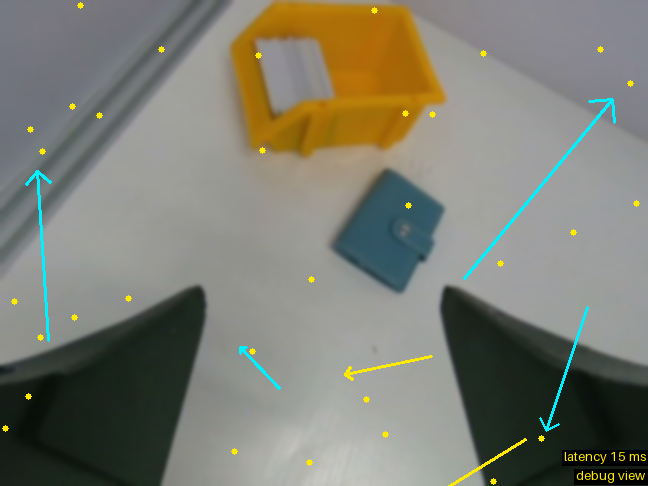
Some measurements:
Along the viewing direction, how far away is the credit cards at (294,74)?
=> Roughly 0.36 meters from the viewpoint.
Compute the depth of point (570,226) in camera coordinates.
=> Around 0.45 meters.
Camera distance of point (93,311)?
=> The camera is 0.31 meters from point (93,311).
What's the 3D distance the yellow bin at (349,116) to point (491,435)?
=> 0.30 meters or so.
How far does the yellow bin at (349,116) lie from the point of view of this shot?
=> The yellow bin at (349,116) sits about 0.35 meters away.
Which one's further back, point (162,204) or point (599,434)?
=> That's point (162,204).
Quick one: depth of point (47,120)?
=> Roughly 0.37 meters from the viewpoint.
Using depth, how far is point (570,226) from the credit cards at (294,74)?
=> Around 0.35 meters, point to point.
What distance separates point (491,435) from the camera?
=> 0.11 meters from the camera.
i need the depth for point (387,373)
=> Around 0.34 meters.
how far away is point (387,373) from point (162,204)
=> approx 0.24 meters
